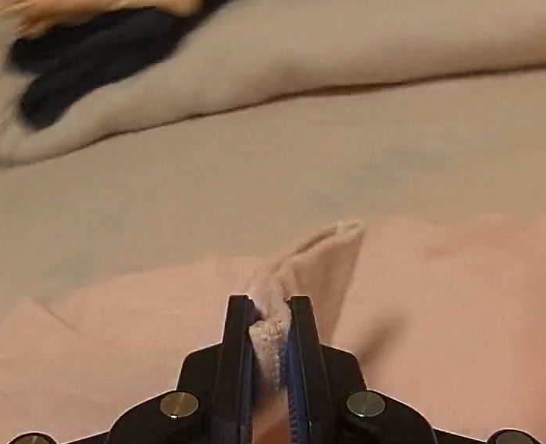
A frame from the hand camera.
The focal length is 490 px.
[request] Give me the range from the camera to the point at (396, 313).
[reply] About 20.3 cm
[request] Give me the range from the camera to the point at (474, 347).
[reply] About 17.8 cm
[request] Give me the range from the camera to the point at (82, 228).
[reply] About 35.8 cm
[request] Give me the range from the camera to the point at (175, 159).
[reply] About 38.6 cm
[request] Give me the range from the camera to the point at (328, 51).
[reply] About 36.7 cm
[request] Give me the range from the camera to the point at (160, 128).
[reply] About 45.0 cm
